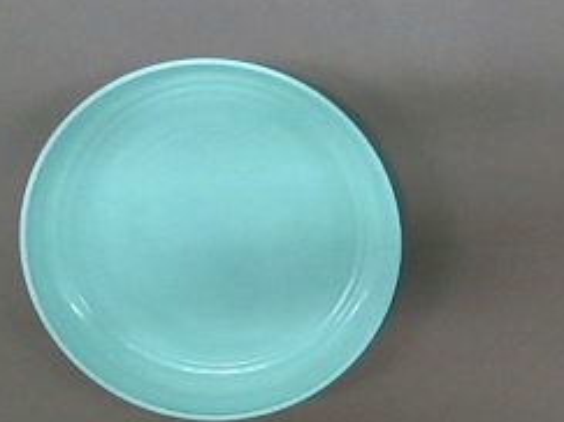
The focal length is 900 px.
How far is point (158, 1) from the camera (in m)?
0.469
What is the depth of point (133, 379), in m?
0.491
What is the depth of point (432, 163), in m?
0.491
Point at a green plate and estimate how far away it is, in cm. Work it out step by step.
Location: (214, 233)
Edges: (22, 238), (400, 238)
Span in the image = 400 − 22 = 378 px
True span ≈ 19.7 cm
Distance from the camera = focal length × true span ÷ span in the image = 900 × 19.7 ÷ 378 = 46.9 cm
